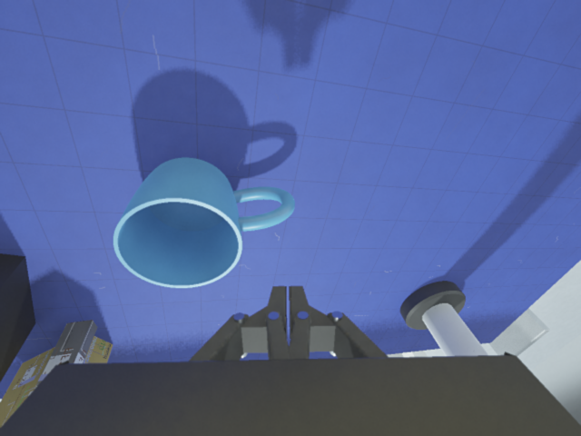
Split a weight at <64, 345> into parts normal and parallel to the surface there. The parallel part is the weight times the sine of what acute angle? 90°
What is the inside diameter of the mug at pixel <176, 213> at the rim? 2.9 inches
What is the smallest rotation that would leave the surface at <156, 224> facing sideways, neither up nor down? 9°
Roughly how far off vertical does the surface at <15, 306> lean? 0°
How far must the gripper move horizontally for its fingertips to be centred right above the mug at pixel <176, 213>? 2.4 inches
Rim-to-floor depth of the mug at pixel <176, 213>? 2.3 inches
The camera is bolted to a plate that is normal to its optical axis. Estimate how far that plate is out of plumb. 51°
